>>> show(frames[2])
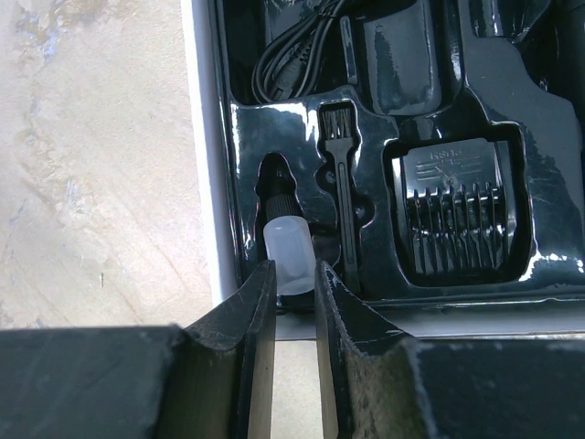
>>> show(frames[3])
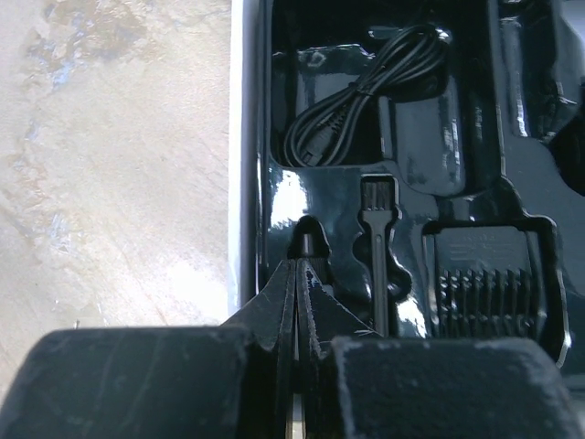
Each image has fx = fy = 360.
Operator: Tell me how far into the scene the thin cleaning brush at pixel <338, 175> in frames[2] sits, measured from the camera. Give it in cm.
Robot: 15.5
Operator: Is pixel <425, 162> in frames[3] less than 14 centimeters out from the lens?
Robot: nope
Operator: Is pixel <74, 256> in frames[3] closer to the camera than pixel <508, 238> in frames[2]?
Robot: nope
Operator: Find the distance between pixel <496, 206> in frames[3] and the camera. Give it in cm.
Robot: 15.5
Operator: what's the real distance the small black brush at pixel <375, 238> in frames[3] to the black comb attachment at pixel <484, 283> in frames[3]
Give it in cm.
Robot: 5.0
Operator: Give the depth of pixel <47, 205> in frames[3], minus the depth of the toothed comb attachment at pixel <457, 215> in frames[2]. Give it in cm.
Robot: 8.7
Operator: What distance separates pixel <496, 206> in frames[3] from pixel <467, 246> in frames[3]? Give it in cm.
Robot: 2.2
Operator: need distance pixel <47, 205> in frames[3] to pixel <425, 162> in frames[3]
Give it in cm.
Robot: 23.8
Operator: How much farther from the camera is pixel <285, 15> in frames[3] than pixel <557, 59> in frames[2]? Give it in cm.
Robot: 4.6
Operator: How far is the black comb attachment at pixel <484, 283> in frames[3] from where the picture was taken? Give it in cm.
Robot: 15.0
